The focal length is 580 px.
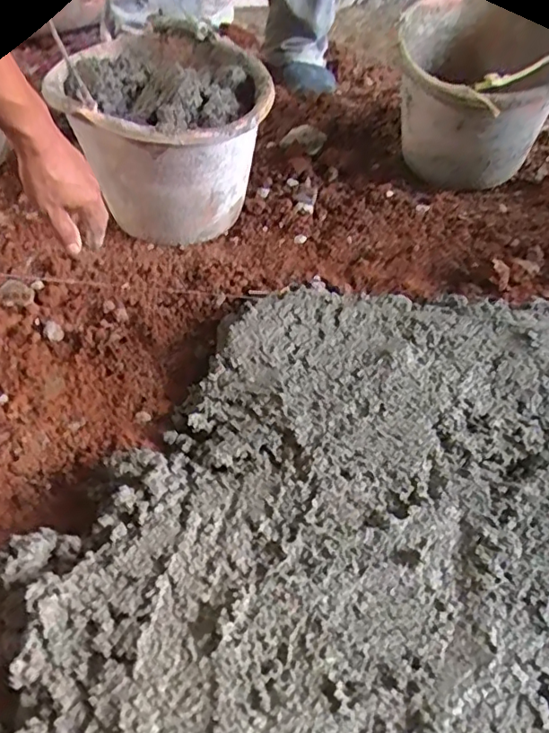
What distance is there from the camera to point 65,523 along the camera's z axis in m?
0.498

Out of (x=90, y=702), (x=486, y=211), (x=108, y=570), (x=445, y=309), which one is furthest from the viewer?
(x=486, y=211)

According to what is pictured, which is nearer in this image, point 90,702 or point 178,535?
point 90,702

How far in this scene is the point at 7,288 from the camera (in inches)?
28.71

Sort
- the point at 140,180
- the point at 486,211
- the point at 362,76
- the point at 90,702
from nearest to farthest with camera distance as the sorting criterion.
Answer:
1. the point at 90,702
2. the point at 140,180
3. the point at 486,211
4. the point at 362,76

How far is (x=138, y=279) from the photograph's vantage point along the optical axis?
723mm

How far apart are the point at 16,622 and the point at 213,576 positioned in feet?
0.462

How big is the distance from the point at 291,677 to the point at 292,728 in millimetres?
27

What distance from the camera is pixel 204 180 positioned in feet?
2.361

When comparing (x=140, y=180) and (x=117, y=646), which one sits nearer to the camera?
(x=117, y=646)

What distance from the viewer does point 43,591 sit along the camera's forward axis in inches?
15.39

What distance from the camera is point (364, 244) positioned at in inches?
30.64

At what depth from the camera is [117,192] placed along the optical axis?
75.0 cm

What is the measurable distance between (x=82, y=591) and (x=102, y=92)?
0.600 meters

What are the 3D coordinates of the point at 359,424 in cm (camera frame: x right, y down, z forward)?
(7.4, 5.0, 50.3)

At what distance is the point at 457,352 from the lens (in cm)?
56.5

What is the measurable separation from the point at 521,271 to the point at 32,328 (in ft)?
1.900

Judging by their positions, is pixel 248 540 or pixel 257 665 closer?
pixel 257 665

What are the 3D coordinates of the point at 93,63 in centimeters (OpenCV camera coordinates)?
(-23.4, -39.1, 74.6)

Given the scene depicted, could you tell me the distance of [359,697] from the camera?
1.153 feet

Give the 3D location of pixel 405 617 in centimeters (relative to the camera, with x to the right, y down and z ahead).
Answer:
(8.8, 16.7, 38.5)

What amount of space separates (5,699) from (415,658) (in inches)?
10.90

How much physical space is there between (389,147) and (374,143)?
37 millimetres
